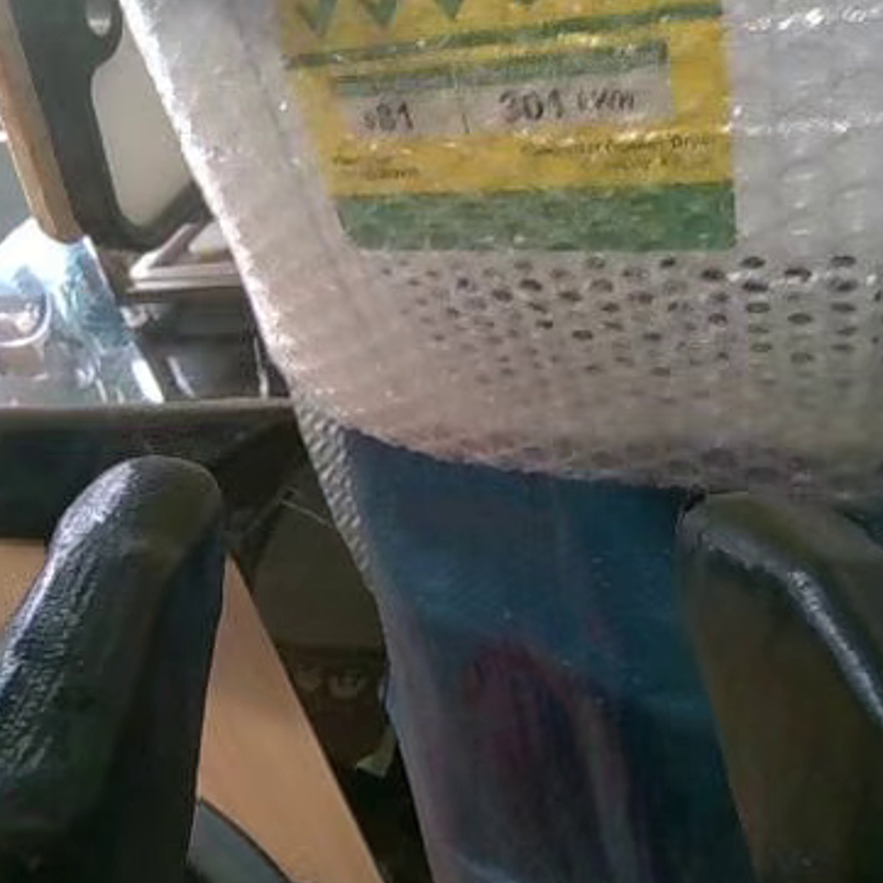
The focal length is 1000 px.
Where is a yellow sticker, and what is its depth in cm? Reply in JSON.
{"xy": [505, 52], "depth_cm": 17.0}
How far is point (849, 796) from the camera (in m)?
0.07
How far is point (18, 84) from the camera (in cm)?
36.9
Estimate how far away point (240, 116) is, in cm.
20.5
